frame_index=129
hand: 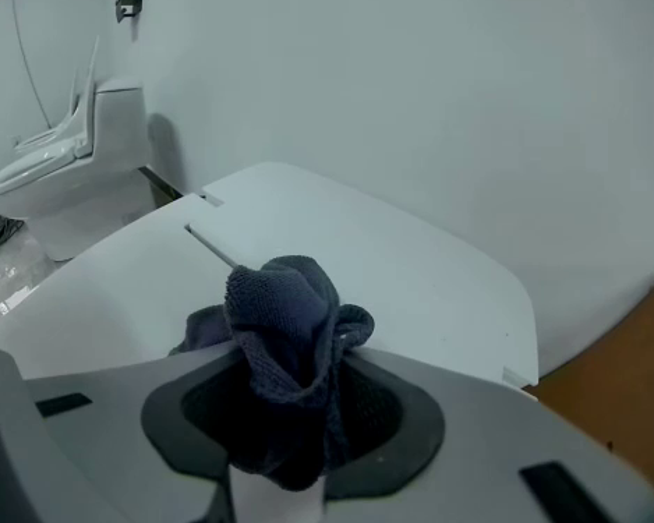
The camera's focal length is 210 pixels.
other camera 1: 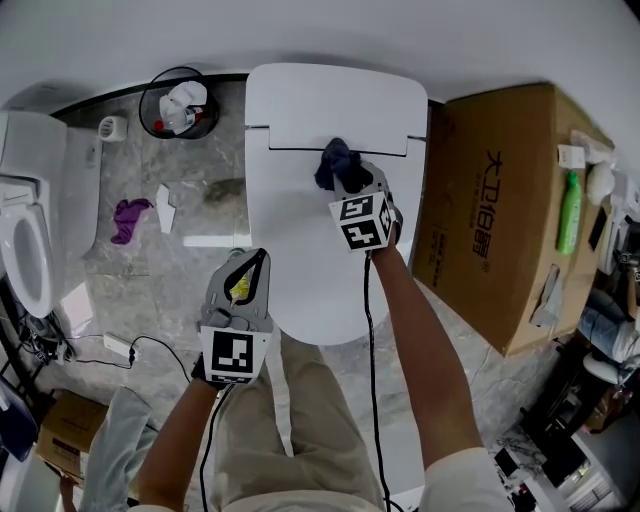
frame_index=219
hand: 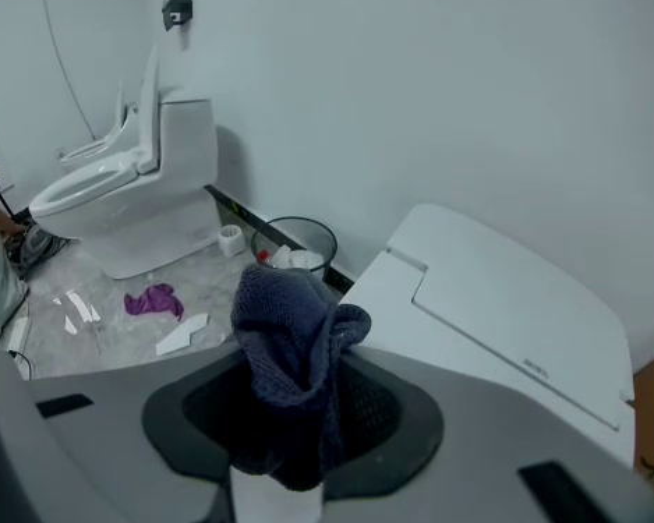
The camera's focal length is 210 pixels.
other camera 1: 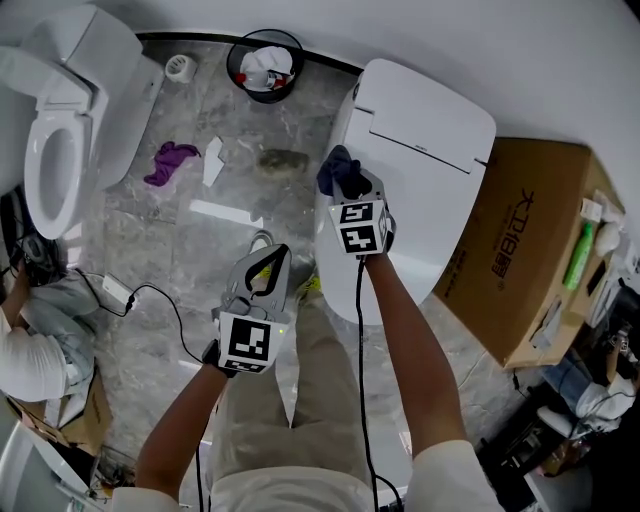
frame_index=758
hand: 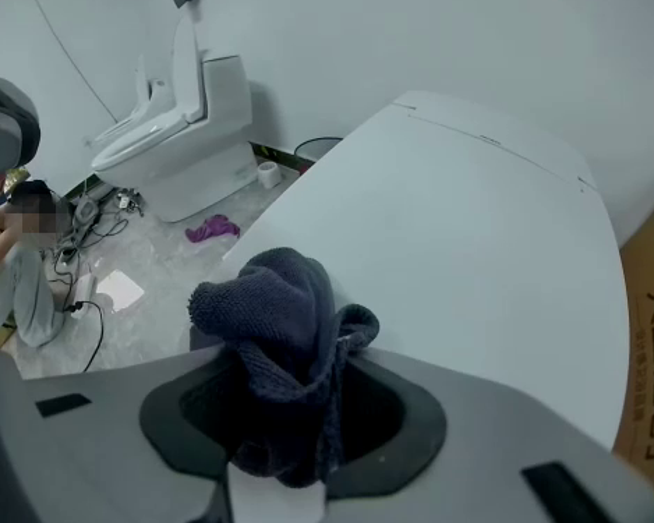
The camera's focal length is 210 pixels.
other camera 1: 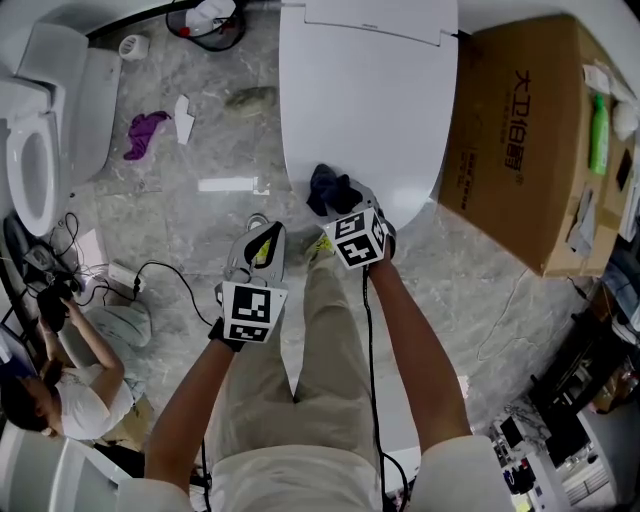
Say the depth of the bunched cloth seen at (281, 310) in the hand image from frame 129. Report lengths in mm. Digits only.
86
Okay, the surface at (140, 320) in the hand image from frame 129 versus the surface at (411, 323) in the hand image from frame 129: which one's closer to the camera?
surface at (140, 320) in the hand image from frame 129
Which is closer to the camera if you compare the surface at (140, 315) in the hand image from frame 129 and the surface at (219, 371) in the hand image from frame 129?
surface at (219, 371) in the hand image from frame 129
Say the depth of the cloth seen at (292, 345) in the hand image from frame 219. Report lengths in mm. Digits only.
87
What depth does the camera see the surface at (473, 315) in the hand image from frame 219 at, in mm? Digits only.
171
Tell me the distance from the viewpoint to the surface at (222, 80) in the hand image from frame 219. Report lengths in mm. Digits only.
580
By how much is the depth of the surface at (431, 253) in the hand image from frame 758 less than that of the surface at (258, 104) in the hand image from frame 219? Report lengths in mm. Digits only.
396
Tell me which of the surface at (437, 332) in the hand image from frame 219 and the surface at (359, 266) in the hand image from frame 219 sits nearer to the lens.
surface at (437, 332) in the hand image from frame 219
